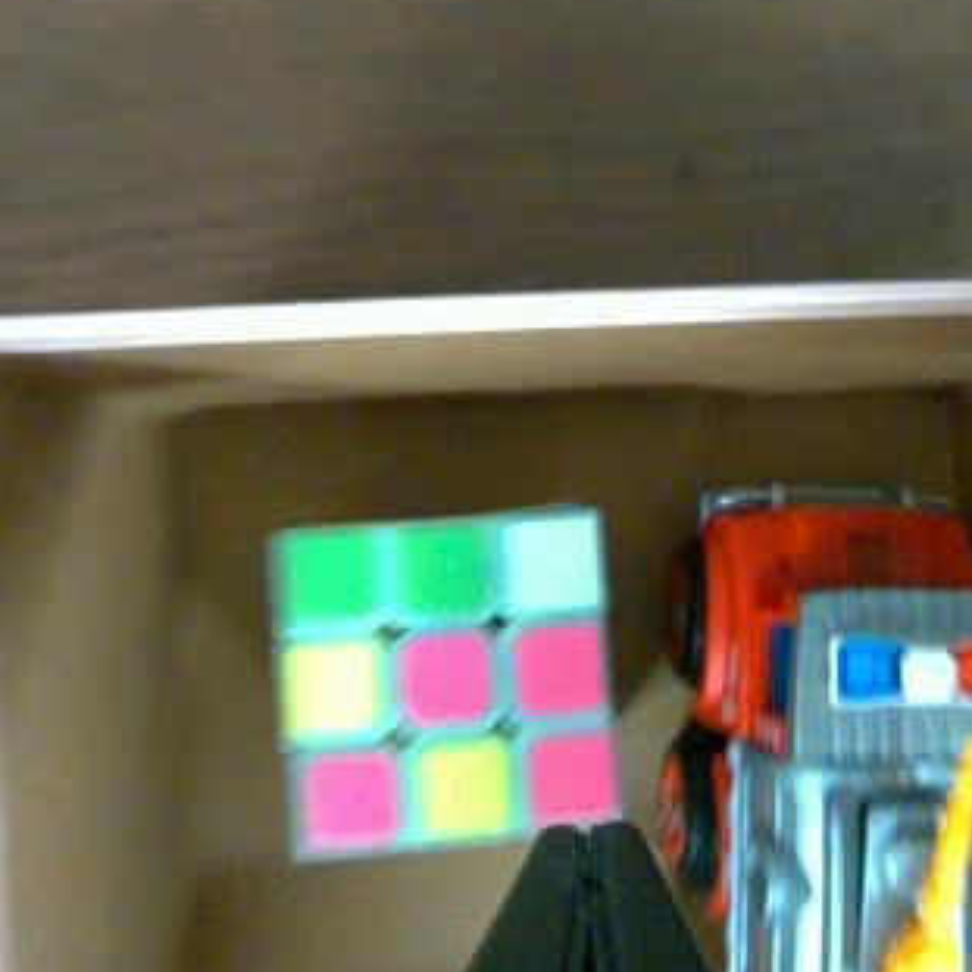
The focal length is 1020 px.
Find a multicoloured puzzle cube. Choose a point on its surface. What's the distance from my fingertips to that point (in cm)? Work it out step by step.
Where the fingertips would meet: pixel (592, 878), depth ≈ 9.5 cm
Multicoloured puzzle cube: pixel (432, 611), depth ≈ 17.6 cm
Ahead = object depth − fingertip depth = 17.6 − 9.5 = 8.1 cm
Right of the fingertips ≈ -2.8 cm
Down from the fingertips ≈ -1.8 cm
Total distance = √(ahead² + right² + down²) = √(8.1² + (-2.8)² + (-1.8)²) = 8.8 cm
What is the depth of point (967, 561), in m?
0.195
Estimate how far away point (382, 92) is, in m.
0.238
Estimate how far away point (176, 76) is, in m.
0.234
